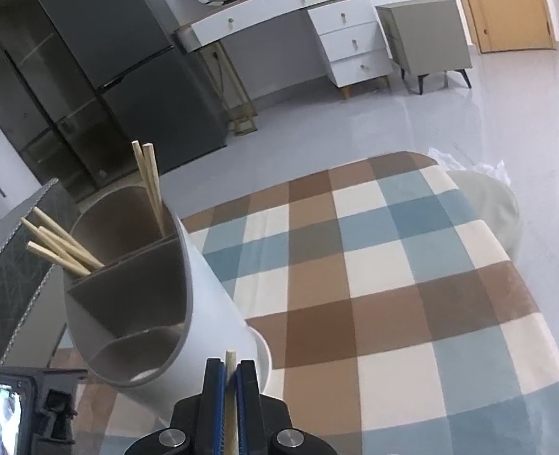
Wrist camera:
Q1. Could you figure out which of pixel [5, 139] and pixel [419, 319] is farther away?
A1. pixel [5, 139]

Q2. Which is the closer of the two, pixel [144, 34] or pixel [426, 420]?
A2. pixel [426, 420]

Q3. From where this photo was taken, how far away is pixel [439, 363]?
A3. approx. 22.7cm

